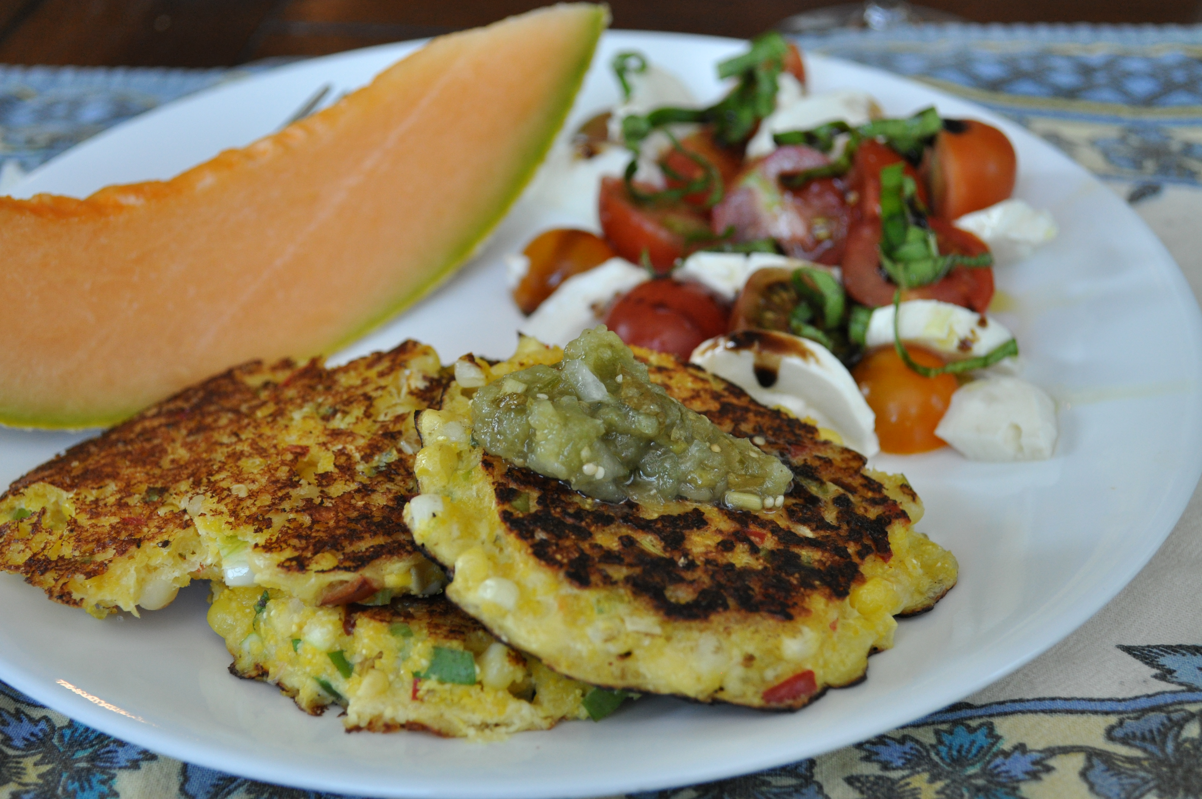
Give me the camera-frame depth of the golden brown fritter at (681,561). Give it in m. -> That's 0.222 m.
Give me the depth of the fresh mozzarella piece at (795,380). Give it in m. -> That's 0.290 m.
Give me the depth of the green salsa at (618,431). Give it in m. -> That's 0.227 m.
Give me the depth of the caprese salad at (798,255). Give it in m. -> That's 0.338 m.
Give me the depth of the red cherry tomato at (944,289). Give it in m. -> That's 0.308 m.
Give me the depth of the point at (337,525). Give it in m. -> That's 0.233 m.
